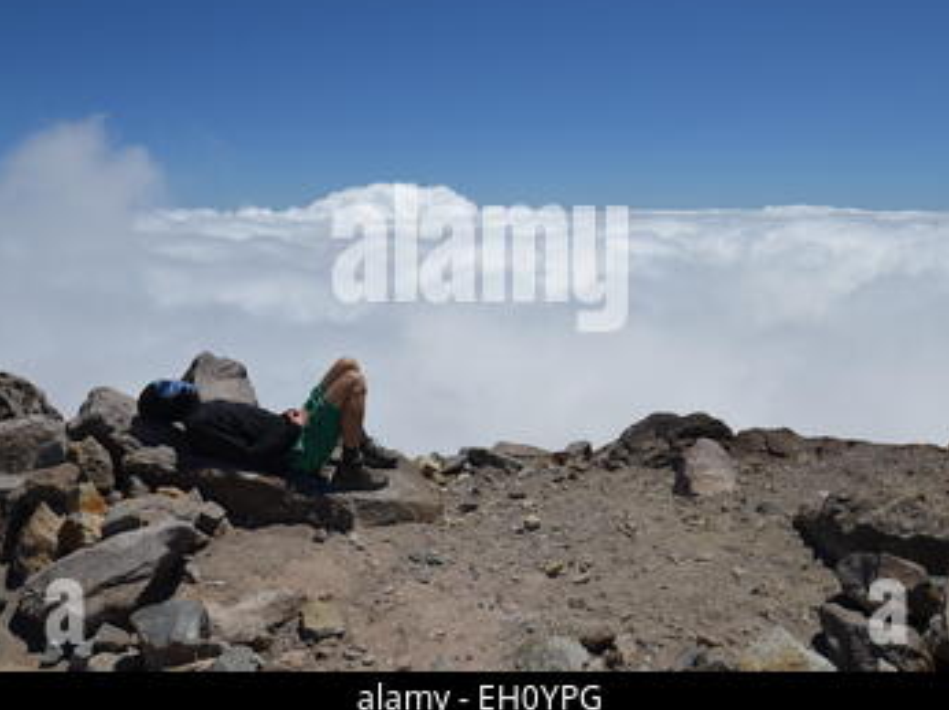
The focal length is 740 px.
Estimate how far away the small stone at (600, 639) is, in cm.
619.1
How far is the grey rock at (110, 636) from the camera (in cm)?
596.9
